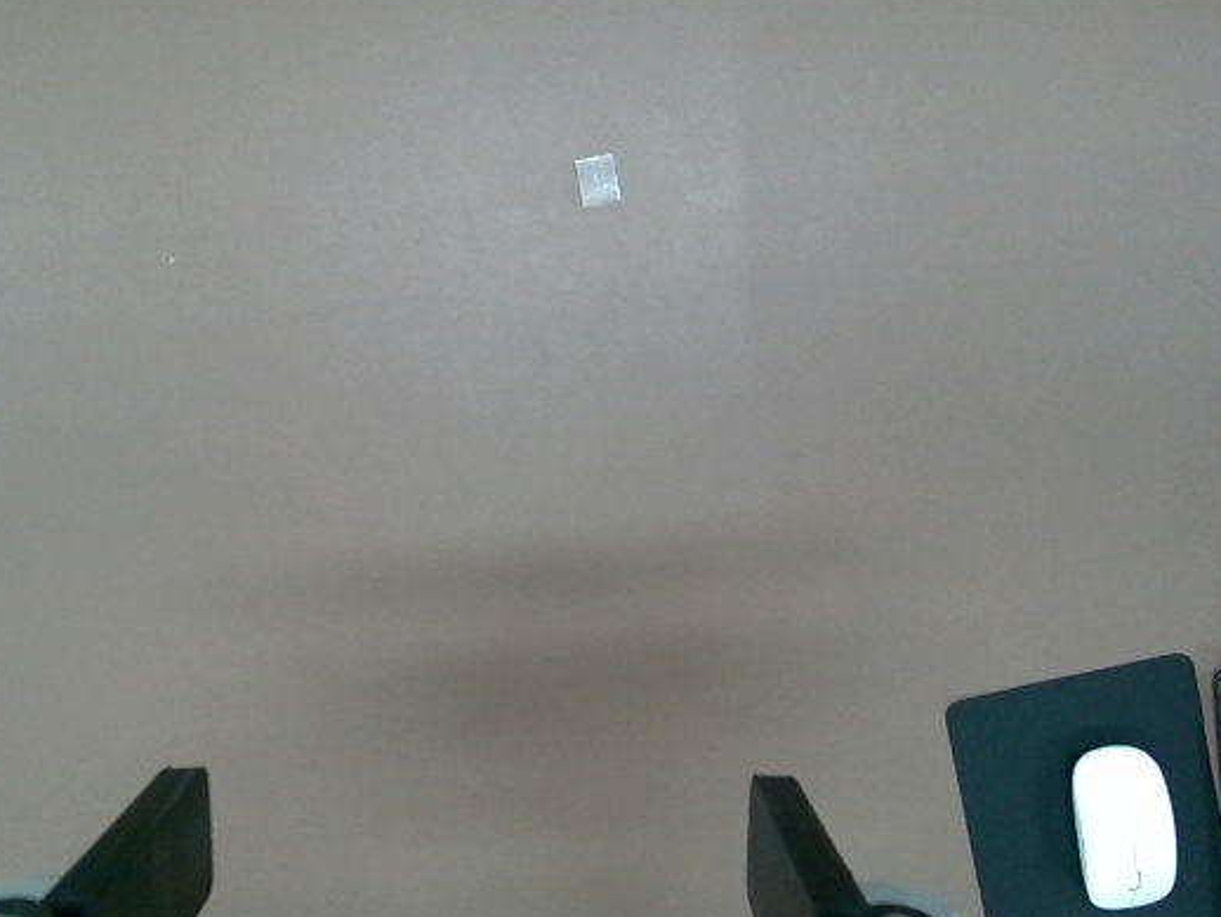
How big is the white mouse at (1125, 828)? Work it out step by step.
True span ≈ 10.8 cm
Opposite edges: (1115, 745), (1135, 906)
Apparent span = √((1135 - 1115)² + (906 - 745)²) = 162 px
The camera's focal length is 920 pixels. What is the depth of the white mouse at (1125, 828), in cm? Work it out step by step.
Distance from the camera = focal length · true span / apparent span = 920 · 10.8 / 162 = 61.3 cm
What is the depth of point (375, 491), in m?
0.600
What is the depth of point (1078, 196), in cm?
56.1
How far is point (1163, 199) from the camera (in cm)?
55.9
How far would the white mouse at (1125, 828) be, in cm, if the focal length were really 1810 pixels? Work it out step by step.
Distance from the camera = focal length · true span / apparent span = 1810 · 10.8 / 162 = 120.7 cm
